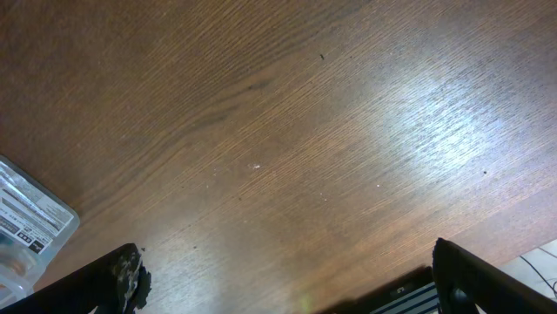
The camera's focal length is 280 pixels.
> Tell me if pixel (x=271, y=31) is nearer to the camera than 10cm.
no
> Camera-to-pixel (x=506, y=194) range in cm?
The camera is 32.2cm from pixel (x=506, y=194).
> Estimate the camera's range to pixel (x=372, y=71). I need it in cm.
Somewhere near 25.4cm.
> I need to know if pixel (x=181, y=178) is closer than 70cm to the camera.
yes
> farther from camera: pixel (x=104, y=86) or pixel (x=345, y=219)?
It would be pixel (x=345, y=219).
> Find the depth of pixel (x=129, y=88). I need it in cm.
Looks like 25.3cm.
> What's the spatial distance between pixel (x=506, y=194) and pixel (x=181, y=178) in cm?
~36.7cm
